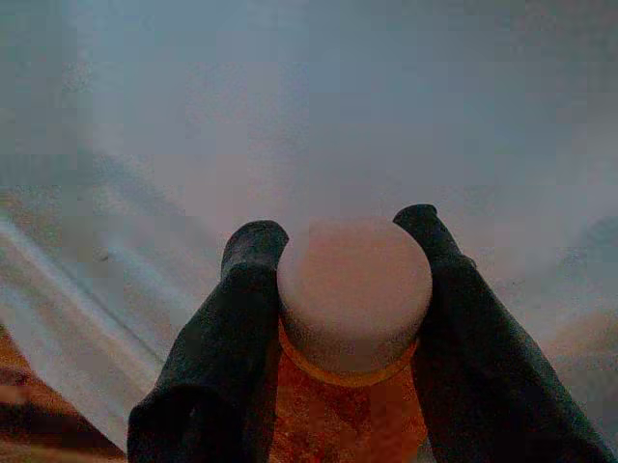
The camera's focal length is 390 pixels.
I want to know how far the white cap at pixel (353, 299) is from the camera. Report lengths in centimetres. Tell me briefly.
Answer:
That's 6.5 cm.
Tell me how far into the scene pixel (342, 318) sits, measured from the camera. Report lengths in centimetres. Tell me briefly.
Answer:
Looks like 6.4 cm.
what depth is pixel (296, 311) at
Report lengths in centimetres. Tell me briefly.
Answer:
Estimated at 6.6 cm.
